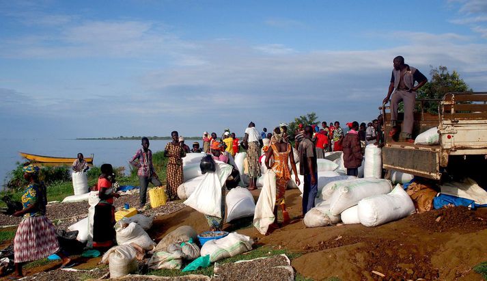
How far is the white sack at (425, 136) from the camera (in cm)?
582.0
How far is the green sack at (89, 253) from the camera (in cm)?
639.1
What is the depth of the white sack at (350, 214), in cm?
602.7
